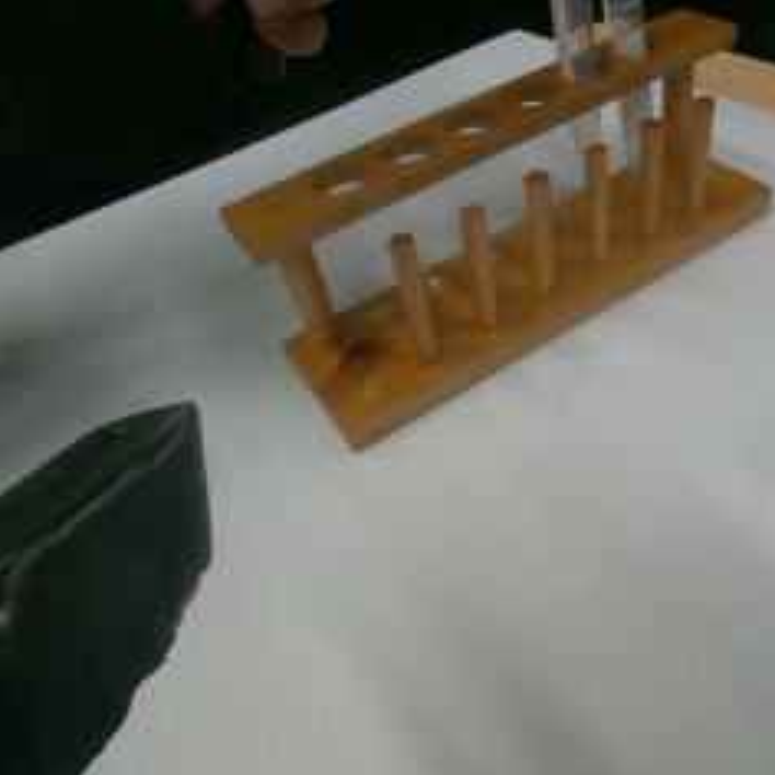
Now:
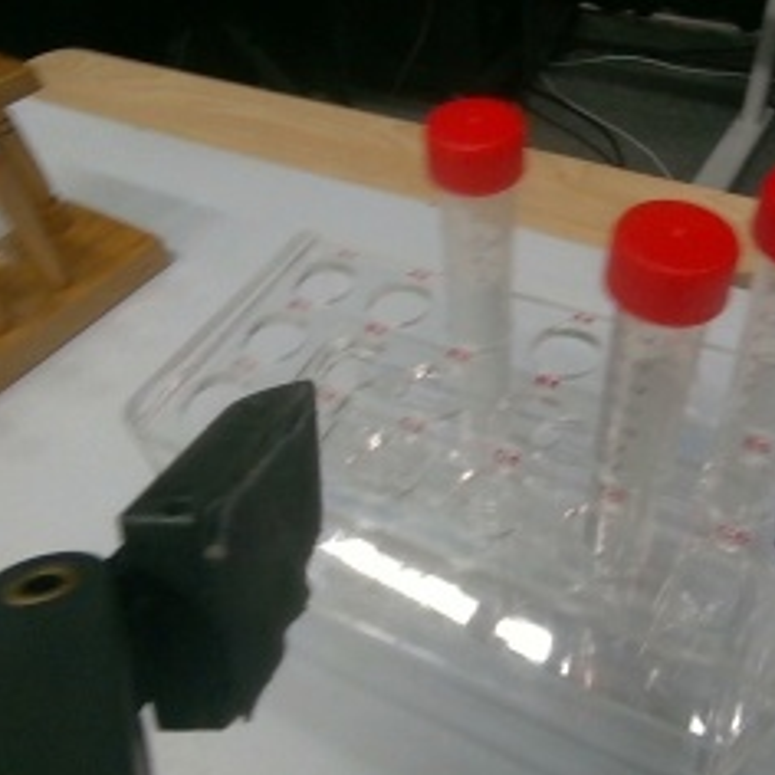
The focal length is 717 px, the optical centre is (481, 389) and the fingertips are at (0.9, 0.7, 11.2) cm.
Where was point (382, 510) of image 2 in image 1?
out of view
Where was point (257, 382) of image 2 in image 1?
out of view
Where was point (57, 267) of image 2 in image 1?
[701, 198]
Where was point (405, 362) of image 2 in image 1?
out of view
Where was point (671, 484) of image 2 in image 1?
out of view
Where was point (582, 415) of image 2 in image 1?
out of view
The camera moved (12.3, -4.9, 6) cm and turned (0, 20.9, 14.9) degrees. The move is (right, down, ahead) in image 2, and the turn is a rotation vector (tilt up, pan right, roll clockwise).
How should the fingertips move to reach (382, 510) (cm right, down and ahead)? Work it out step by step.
Same point in image 1: out of view, so can't triangulate
Depth by eye ≈ 15.1 cm
Right of the camera = (x − centre x) × depth / focal length = (382 − 481) × 15.1 / 717 = -2.1 cm
Down from the camera = (y − centre y) × depth / focal length = (510 − 389) × 15.1 / 717 = 2.5 cm
From the fingertips = (right, down, depth) − fingertips = (-2.1, 2.5, 15.1) − (0.9, 0.7, 11.2) = (-3.0, 1.8, 3.9) cm
Between the fingers? no
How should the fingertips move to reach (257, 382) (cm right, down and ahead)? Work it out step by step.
Same point in image 1: out of view, so can't triangulate
Depth by eye ≈ 17.6 cm
Right of the camera = (x − centre x) × depth / focal length = (257 − 481) × 17.6 / 717 = -5.5 cm
Down from the camera = (y − centre y) × depth / focal length = (382 − 389) × 17.6 / 717 = -0.2 cm
From the fingertips = (right, down, depth) − fingertips = (-5.5, -0.2, 17.6) − (0.9, 0.7, 11.2) = (-6.4, -0.9, 6.4) cm
Between the fingers? no
